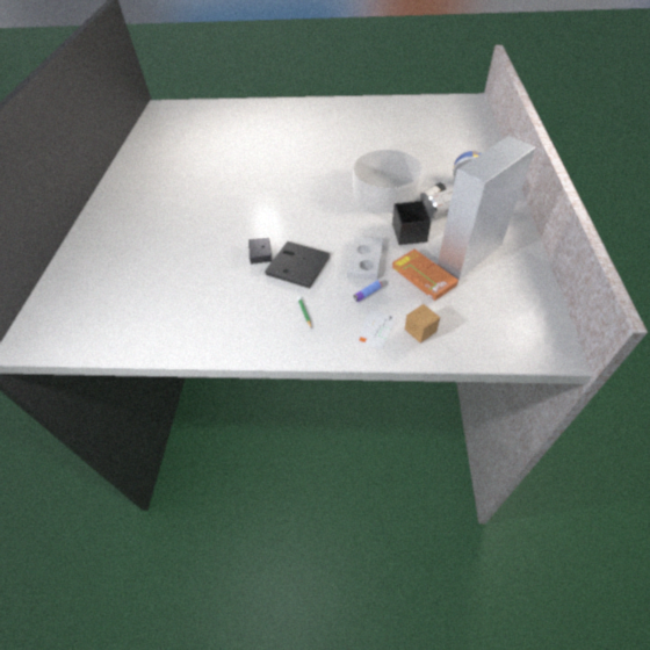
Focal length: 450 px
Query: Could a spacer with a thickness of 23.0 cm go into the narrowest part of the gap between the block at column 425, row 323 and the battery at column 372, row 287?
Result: No
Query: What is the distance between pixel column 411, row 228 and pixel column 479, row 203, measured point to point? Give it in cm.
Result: 21.1
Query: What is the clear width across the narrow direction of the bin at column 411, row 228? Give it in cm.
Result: 6.2
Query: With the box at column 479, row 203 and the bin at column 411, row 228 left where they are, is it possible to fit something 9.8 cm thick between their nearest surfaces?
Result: No
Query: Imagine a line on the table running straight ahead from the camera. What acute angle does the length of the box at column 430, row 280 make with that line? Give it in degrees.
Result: 35
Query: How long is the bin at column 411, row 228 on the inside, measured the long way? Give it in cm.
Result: 7.2
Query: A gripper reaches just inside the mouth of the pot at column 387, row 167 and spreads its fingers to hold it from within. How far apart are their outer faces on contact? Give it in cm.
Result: 16.7
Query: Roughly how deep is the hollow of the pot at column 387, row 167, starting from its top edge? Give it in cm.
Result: 6.4
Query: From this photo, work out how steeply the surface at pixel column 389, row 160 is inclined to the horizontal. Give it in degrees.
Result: 89
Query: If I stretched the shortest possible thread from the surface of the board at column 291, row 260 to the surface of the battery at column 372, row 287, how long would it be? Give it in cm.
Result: 9.5
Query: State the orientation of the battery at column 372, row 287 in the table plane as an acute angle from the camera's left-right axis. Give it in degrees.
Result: 37
